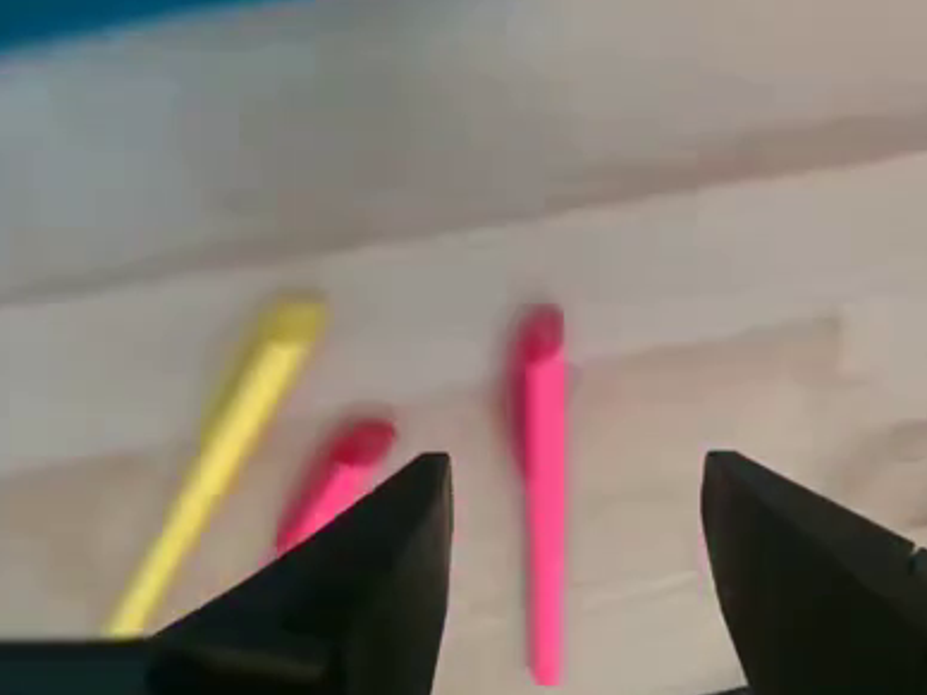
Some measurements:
Operator: Viewed from the camera, which direction does the yellow marker at pixel (292,326) move if it trades places with the pink marker at pixel (541,340): left or right?
Robot: right
Operator: If the column index for the yellow marker at pixel (292,326) were accidentally copied from the pink marker at pixel (541,340), would it be too large or too small, with columns numbered left to right?
Robot: too large
